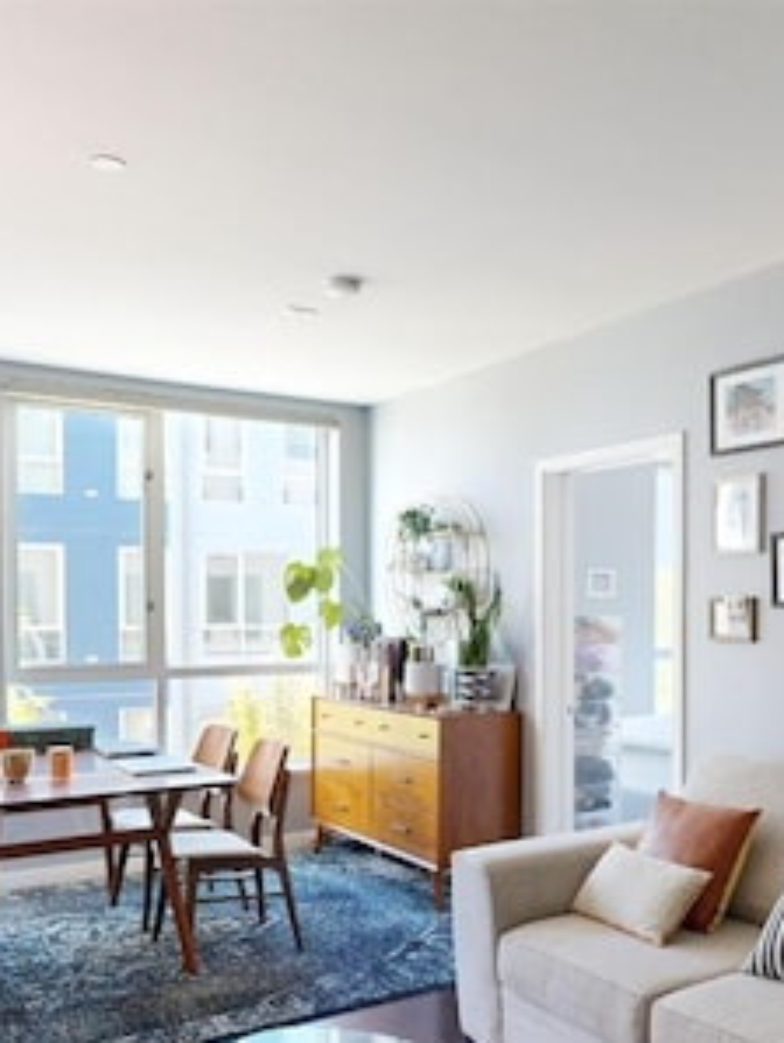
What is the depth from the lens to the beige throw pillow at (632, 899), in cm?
293.8
